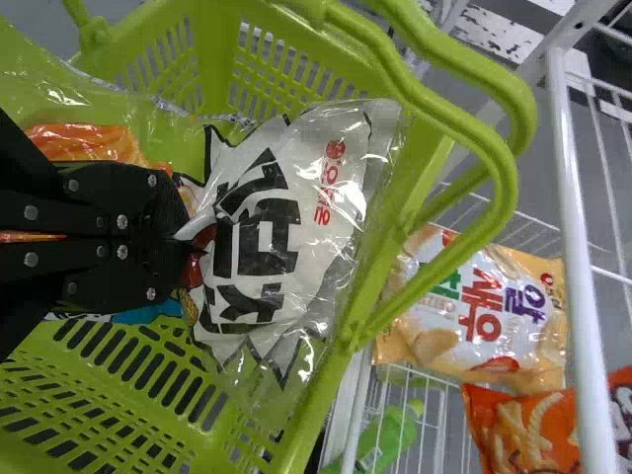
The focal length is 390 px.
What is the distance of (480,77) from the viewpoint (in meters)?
0.132

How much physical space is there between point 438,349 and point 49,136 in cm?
37.3

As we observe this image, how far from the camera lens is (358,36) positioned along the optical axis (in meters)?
0.123

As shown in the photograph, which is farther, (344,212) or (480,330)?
(480,330)

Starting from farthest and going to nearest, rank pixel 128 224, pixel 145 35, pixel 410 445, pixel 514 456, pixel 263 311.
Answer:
pixel 410 445
pixel 514 456
pixel 145 35
pixel 263 311
pixel 128 224

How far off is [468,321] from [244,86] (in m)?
0.333

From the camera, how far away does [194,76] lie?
0.354 metres

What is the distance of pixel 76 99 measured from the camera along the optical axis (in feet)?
0.607

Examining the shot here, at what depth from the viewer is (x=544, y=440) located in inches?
13.96

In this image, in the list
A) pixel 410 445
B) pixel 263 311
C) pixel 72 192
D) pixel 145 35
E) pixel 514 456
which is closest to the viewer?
pixel 72 192

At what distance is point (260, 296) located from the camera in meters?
0.166

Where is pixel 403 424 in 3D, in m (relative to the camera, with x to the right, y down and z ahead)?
(0.133, 0.305, 0.621)

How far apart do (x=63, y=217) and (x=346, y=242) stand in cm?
10.4

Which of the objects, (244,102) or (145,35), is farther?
(244,102)

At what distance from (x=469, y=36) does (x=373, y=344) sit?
189.6 cm

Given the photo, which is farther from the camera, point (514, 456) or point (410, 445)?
point (410, 445)

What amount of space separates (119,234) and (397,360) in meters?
0.350

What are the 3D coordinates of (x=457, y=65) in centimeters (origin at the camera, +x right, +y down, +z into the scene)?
(4.7, -5.7, 13.1)

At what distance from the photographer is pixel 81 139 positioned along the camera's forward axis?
0.175 meters

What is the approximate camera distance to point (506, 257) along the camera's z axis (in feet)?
1.517

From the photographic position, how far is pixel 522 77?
304mm

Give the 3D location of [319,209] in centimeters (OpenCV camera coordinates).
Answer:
(0.0, -1.1, 16.9)

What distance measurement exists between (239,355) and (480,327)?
322 mm
